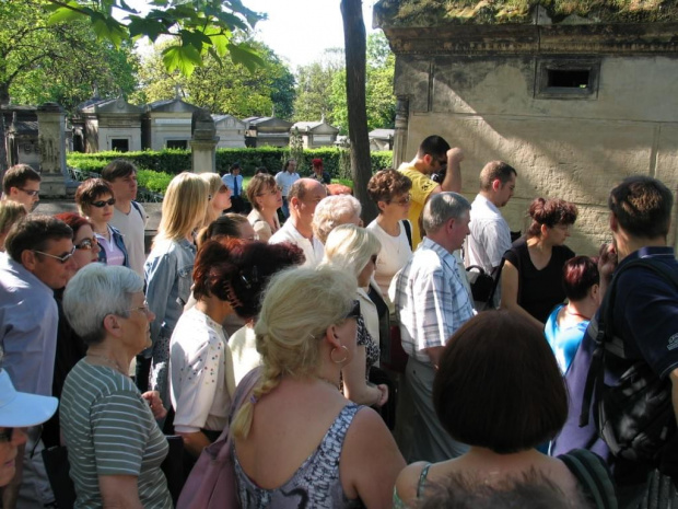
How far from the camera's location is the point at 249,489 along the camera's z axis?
89.1 inches

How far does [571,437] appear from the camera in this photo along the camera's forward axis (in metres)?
2.97

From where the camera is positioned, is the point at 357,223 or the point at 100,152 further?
the point at 100,152

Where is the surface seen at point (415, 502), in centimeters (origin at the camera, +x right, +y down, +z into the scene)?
(16, 52, 148)

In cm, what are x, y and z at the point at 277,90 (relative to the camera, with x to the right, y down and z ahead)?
(-596, -1582, 6756)

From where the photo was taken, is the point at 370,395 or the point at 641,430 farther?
the point at 370,395

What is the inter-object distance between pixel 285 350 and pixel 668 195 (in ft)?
5.48

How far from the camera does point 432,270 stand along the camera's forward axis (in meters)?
3.84

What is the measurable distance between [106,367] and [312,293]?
844mm

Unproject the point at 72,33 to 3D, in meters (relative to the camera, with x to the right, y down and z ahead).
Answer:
(-8.60, -7.13, 22.62)

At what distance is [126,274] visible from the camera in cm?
275

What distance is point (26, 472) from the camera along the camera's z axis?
9.99ft

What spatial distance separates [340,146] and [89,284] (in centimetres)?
3416

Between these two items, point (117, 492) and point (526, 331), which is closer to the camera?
point (526, 331)

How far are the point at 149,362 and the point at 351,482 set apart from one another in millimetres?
2660

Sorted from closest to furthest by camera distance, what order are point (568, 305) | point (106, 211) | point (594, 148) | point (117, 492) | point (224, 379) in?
point (117, 492)
point (224, 379)
point (568, 305)
point (106, 211)
point (594, 148)

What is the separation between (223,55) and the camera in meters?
4.42

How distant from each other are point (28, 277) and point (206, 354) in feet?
3.68

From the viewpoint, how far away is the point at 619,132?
19.8 feet

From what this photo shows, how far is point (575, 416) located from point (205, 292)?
1693 mm

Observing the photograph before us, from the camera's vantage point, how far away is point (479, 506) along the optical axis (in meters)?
1.33

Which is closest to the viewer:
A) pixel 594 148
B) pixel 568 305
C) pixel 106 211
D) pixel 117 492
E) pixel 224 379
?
pixel 117 492

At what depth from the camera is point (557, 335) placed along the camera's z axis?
13.0ft
